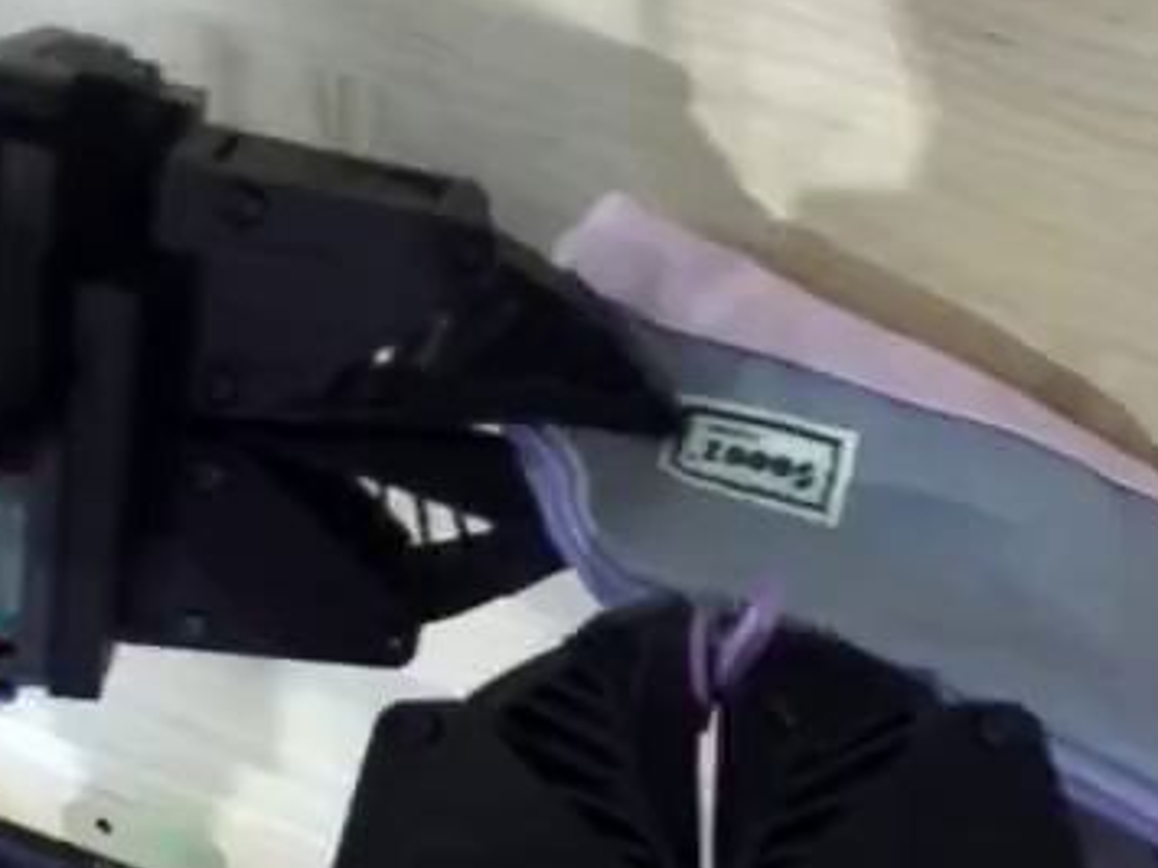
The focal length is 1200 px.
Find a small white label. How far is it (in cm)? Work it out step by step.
Position in the image: (758, 455)
Edges: (682, 432), (848, 481)
Apparent size = √((848 - 682)² + (481 - 432)²) = 173 px
True size ≈ 3.5 cm
Depth = focal length × true size / apparent size = 1200 × 3.5 / 173 = 24.3 cm
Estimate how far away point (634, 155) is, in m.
0.290
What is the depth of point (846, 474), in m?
0.245
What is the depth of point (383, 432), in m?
0.218
